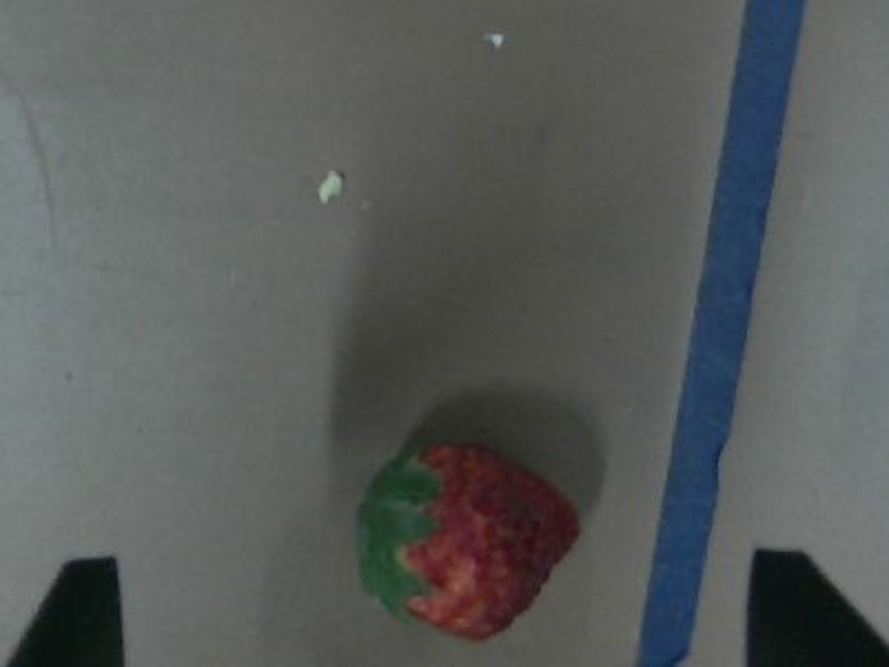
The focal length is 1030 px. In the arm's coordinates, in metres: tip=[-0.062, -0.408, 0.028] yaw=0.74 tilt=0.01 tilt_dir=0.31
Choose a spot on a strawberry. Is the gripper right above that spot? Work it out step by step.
Strawberry: pixel (464, 532)
Spot straight below the gripper: (427, 568)
Error right in the image ≈ 0.006 m
Error up in the image ≈ 0.005 m
Image right, in the arm's axes = (cos(yaw), sin(yaw)) = (cos(0.74), sin(0.74)) = (0.738, 0.674)
Image up, in the arm's axes = (-sin(yaw), cos(yaw)) = (-0.674, 0.738)
Move = error right × image right + error up × image up = 0.006 × (0.738, 0.674) + 0.005 × (-0.674, 0.738) = (0.001, 0.008) m
Goal = tip + move = (-0.062, -0.408) + (0.001, 0.008) = (-0.061, -0.400) m
Length of the move = √(0.001² + 0.008²) = 0.008 m
Lined up (within 0.02 m)? 0.008 < 0.02, so yes
